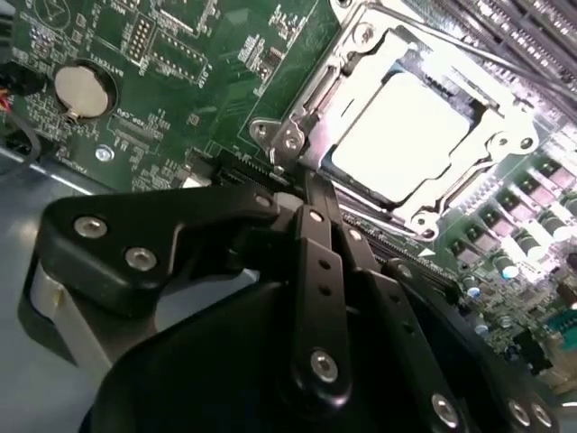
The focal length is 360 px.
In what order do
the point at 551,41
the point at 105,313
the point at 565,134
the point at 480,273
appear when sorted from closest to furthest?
the point at 105,313 → the point at 551,41 → the point at 565,134 → the point at 480,273

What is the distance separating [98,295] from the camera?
0.070 m

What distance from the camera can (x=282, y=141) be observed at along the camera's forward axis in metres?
0.145

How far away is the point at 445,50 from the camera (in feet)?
0.417

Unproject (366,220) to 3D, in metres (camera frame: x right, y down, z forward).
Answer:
(0.038, 0.003, 0.170)

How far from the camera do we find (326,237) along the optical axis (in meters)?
0.110

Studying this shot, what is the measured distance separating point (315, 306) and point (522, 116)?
4.80 inches

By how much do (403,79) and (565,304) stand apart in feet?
0.549

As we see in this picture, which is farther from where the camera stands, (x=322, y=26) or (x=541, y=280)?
(x=541, y=280)

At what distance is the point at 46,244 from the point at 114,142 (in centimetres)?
9.6

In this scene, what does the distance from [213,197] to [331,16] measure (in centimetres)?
7.7

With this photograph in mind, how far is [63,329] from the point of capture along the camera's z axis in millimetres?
73

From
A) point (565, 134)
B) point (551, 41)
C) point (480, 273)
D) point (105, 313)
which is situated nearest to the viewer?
point (105, 313)

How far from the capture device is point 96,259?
6.9 centimetres

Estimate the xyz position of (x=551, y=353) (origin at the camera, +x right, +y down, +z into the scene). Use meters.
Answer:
(0.151, 0.080, 0.202)

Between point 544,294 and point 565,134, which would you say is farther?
point 544,294

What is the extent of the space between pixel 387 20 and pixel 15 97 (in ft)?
0.486

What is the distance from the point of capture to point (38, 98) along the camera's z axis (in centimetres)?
14.5

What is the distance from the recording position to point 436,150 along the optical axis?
0.144 meters

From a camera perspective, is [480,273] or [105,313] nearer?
[105,313]

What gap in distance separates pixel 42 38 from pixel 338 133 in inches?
4.61

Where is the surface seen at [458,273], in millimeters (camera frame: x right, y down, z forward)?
(91, 32, 188)

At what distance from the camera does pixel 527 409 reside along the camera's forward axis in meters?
0.079
